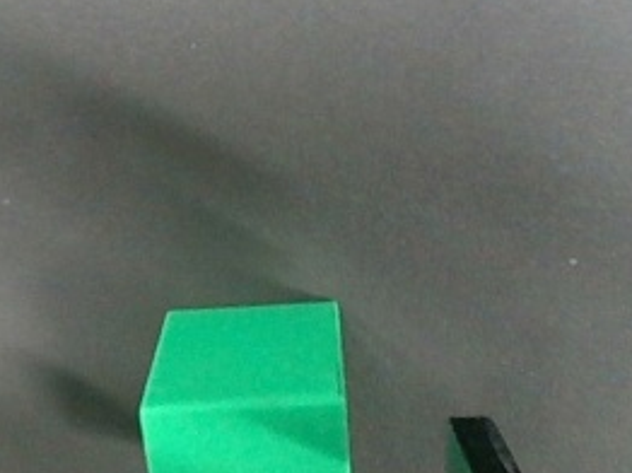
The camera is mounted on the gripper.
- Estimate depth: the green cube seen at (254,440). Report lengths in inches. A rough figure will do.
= 6
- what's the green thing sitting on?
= it's sitting on a plain dark grey surface.
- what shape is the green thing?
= it looks like a cube.
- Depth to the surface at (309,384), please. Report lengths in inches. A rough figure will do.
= 6
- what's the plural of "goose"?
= geese
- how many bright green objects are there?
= just one
